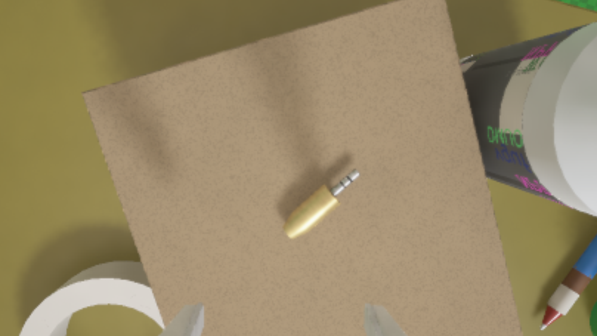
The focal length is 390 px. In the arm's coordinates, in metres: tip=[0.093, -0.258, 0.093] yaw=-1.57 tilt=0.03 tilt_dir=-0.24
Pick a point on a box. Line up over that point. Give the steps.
Box: at (305, 296)
Going straight down, the gripper lands at: (284, 266)
Error right in the picture ~ 0.009 m
Error up in the picture ~ -0.014 m
Picture right, in the arm's axes = (cos(yaw), sin(yaw)) = (cos(-1.57), sin(-1.57)) = (0.001, -1.000)
Picture up, in the arm's axes = (-sin(yaw), cos(yaw)) = (1.000, 0.001)
Move = error right * picture right + error up * picture up = 0.009 * (0.001, -1.000) + (-0.014) * (1.000, 0.001) = (-0.014, -0.009) m
Target = tip + move = (0.093, -0.258) + (-0.014, -0.009) = (0.079, -0.267) m
Length of the move = sqrt((-0.014)**2 + (-0.009)**2) = 0.017 m
Lined up before the move (within 0.02 m)? 0.017 < 0.02, so yes
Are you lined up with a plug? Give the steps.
Plug: at (316, 207)
Going straight down, the gripper lands at: (284, 266)
Error right in the picture ~ 0.012 m
Error up in the picture ~ 0.028 m
Picture right, in the arm's axes = (cos(yaw), sin(yaw)) = (cos(-1.57), sin(-1.57)) = (0.001, -1.000)
Picture up, in the arm's axes = (-sin(yaw), cos(yaw)) = (1.000, 0.001)
Move = error right * picture right + error up * picture up = 0.012 * (0.001, -1.000) + 0.028 * (1.000, 0.001) = (0.028, -0.012) m
Target = tip + move = (0.093, -0.258) + (0.028, -0.012) = (0.121, -0.270) m
Length of the move = sqrt(0.028**2 + (-0.012)**2) = 0.030 m
Lined up (within 0.02 m)? 0.030 >= 0.02, so no
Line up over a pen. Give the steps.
Pen: at (582, 271)
Going straight down, the gripper lands at: (284, 266)
Error right in the picture ~ 0.183 m
Error up in the picture ~ -0.029 m
Picture right, in the arm's axes = (cos(yaw), sin(yaw)) = (cos(-1.57), sin(-1.57)) = (0.001, -1.000)
Picture up, in the arm's axes = (-sin(yaw), cos(yaw)) = (1.000, 0.001)
Move = error right * picture right + error up * picture up = 0.183 * (0.001, -1.000) + (-0.029) * (1.000, 0.001) = (-0.029, -0.183) m
Target = tip + move = (0.093, -0.258) + (-0.029, -0.183) = (0.064, -0.441) m
Length of the move = sqrt((-0.029)**2 + (-0.183)**2) = 0.185 m
Lined up before the move (within 0.02 m)? 0.185 >= 0.02, so no
